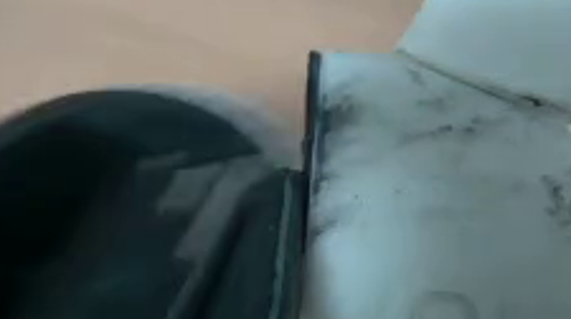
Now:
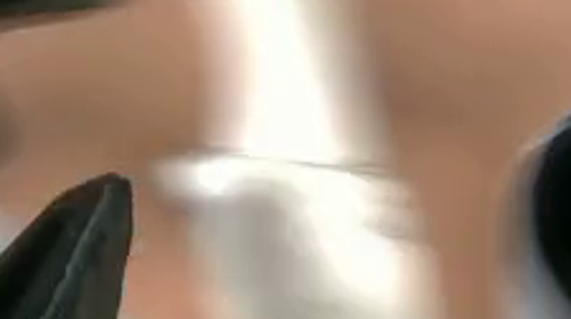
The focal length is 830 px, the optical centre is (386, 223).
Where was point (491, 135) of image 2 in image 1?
hidden
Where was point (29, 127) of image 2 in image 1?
out of view
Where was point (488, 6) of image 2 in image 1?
out of view
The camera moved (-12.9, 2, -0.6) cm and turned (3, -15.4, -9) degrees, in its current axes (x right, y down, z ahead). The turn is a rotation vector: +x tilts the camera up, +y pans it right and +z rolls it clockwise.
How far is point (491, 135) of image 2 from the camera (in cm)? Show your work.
Same point in image 1: hidden, so can't triangulate
Depth by eye ~ 62.4 cm
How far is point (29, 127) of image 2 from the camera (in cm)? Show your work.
Same point in image 1: out of view, so can't triangulate
Depth by eye ~ 71.4 cm
